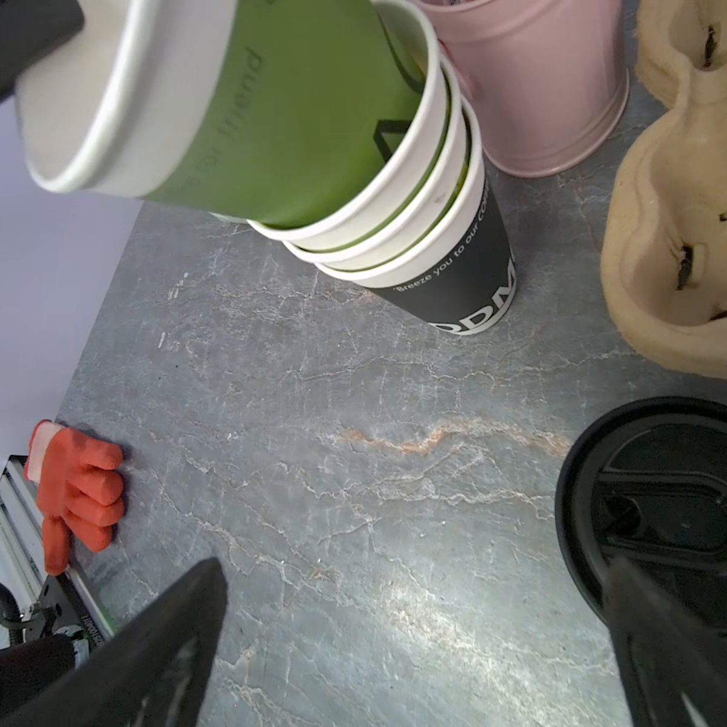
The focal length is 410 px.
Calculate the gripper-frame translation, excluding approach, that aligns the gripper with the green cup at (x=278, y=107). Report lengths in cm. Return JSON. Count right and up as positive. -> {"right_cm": -3.0, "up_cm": 9.2}
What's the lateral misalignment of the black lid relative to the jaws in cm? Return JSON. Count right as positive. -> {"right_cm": 10.2}
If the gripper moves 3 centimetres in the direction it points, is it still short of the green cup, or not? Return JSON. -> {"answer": true}
